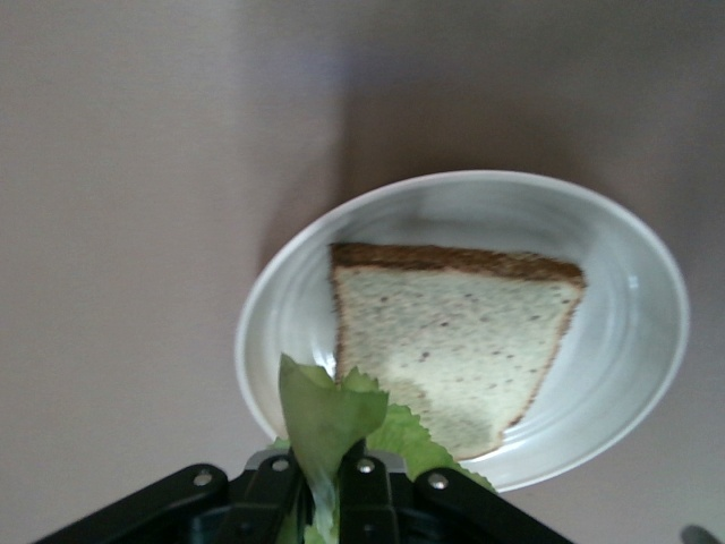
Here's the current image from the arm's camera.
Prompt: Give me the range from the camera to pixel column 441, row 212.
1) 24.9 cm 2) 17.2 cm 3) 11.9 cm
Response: 2)

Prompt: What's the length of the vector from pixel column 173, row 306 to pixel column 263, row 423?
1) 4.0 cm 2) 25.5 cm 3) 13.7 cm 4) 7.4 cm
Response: 4)

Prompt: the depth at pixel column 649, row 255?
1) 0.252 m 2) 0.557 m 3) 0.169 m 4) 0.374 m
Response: 3)

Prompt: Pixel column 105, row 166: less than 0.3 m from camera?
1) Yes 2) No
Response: 1)

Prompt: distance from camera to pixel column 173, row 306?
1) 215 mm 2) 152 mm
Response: 1)

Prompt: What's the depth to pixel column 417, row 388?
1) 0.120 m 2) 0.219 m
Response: 2)

